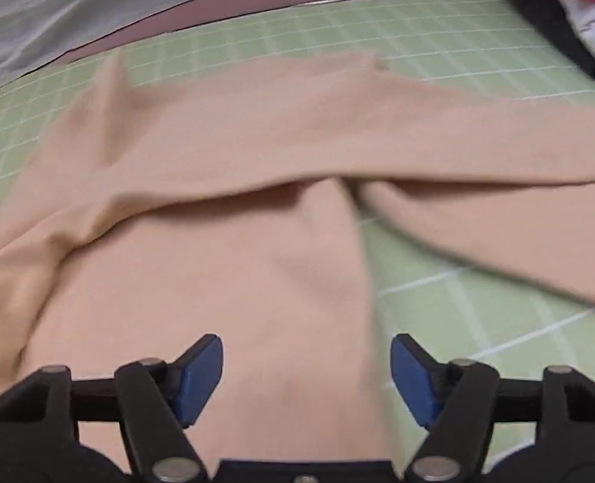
1. What's the camera depth reading for the spot at (17, 206) (millimetres)?
271
2. What's the camera depth reading for the spot at (345, 351) (millimetres)?
198
3. What's the camera depth reading for the spot at (527, 340) (millimetres)?
189
4. What's the camera depth reading for the peach long-sleeved garment located at (241, 201) (millimetres)?
257
5. What's the camera depth reading for the spot at (31, 309) (millimetres)?
212
6. What's the camera depth reading for the spot at (410, 74) (millimetres)?
353
7. distance camera the spot at (430, 337)
In millimetres, please.
198
8. camera to the spot at (2, 141) distance pls
In millimetres, please.
362
